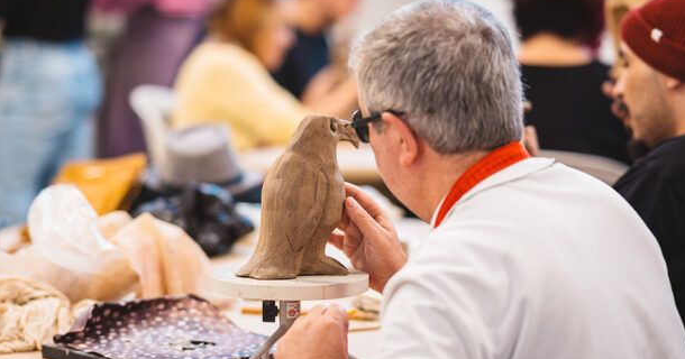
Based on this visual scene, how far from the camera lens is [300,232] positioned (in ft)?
5.12

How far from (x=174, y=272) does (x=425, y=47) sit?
1.01 m

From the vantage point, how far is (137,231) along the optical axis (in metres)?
2.09

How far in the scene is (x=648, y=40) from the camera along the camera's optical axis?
2219 mm

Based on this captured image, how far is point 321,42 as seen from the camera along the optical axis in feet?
18.8

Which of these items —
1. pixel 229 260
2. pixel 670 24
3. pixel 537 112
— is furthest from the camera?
pixel 537 112

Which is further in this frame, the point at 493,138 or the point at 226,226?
the point at 226,226

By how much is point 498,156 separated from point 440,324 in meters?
0.31

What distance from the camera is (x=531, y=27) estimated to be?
342 cm

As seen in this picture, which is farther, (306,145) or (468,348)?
(306,145)

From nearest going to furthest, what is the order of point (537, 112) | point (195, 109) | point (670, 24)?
1. point (670, 24)
2. point (537, 112)
3. point (195, 109)

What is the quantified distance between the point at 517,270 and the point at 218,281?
52 cm

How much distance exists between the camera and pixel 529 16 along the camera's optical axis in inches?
134

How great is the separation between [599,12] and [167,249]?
2.03 meters

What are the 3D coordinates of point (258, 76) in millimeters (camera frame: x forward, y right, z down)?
(4309, -393, -482)

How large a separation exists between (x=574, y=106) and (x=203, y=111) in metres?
1.77

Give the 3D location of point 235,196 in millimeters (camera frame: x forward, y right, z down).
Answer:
(3071, -359, 58)

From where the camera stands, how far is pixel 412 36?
1.31m

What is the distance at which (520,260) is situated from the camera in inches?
47.3

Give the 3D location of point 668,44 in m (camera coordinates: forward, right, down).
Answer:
(2.17, 0.77, -0.32)

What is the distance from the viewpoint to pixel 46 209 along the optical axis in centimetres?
203

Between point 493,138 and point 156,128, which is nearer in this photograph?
point 493,138

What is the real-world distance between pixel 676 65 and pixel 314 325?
1229 millimetres
